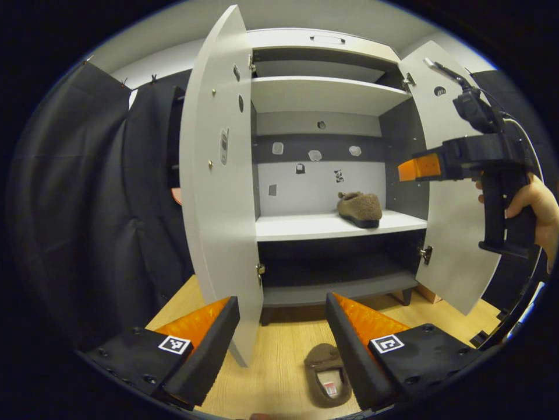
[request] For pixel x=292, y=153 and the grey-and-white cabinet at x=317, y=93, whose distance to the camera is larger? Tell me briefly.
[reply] Pixel x=292, y=153 is the farther one.
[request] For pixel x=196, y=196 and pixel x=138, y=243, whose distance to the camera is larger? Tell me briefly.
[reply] Pixel x=138, y=243 is the farther one.
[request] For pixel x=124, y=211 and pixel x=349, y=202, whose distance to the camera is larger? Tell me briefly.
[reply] Pixel x=124, y=211 is the farther one.
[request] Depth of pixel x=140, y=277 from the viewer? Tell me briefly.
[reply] Close to 72.6 cm.
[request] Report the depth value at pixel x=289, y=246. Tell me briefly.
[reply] About 70.1 cm from the camera.
